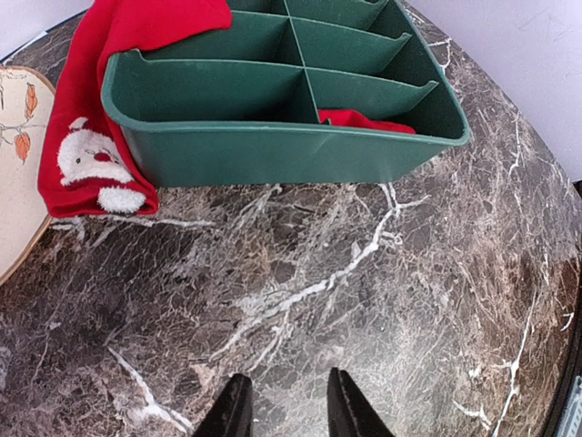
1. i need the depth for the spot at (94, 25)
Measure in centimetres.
14.5 cm
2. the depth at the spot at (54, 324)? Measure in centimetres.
15.3 cm
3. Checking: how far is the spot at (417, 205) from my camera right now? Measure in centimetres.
26.3 cm
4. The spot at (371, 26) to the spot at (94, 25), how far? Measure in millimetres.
256 mm
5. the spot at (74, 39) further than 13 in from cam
no
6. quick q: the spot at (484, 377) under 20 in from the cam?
yes
